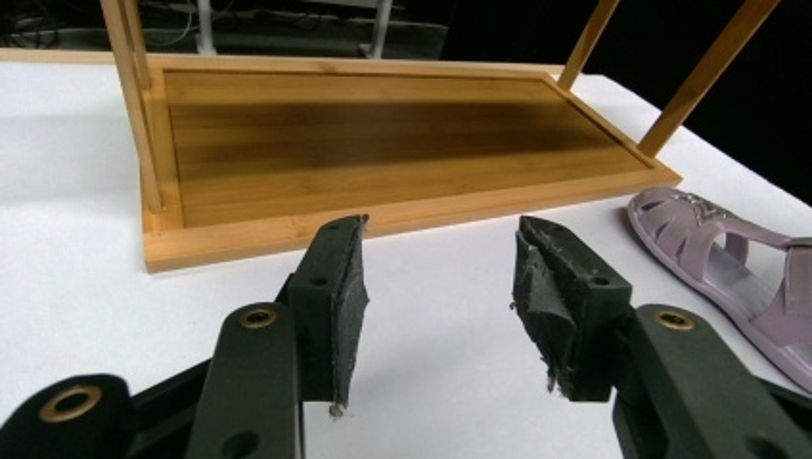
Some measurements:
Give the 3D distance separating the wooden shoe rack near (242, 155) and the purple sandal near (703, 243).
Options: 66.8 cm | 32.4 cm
32.4 cm
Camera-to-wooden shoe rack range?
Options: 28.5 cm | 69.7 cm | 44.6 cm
28.5 cm
